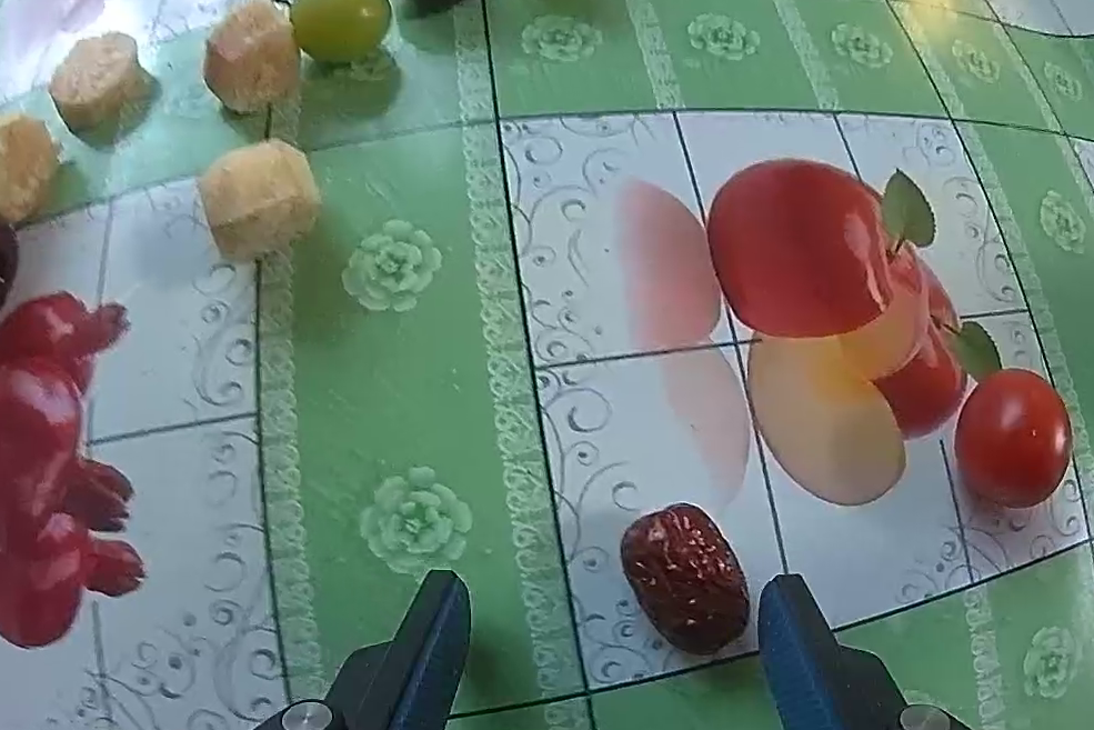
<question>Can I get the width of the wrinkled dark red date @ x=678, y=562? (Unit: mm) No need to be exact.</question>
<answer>I'd put it at 20 millimeters.</answer>
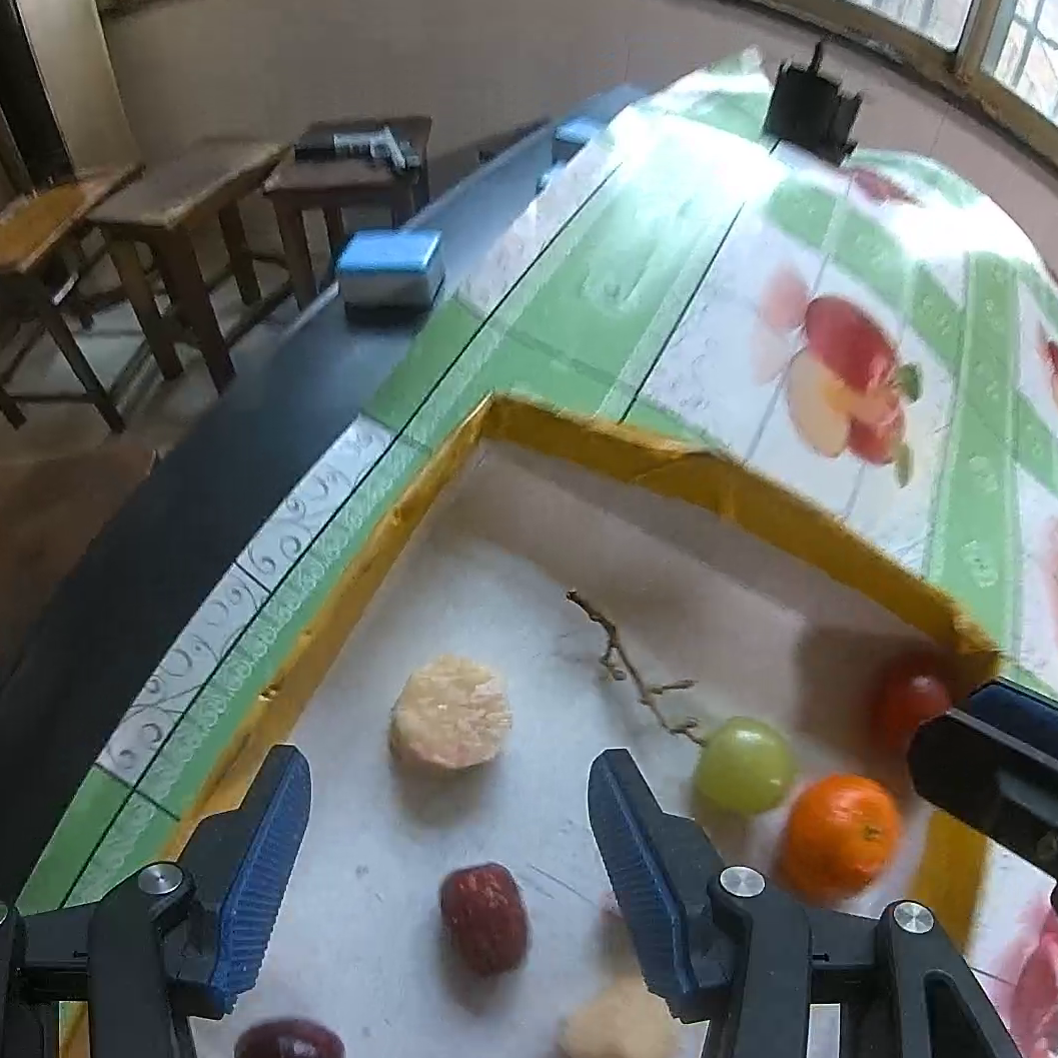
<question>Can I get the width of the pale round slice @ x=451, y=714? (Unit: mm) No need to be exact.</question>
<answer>I'd put it at 28 millimeters.</answer>
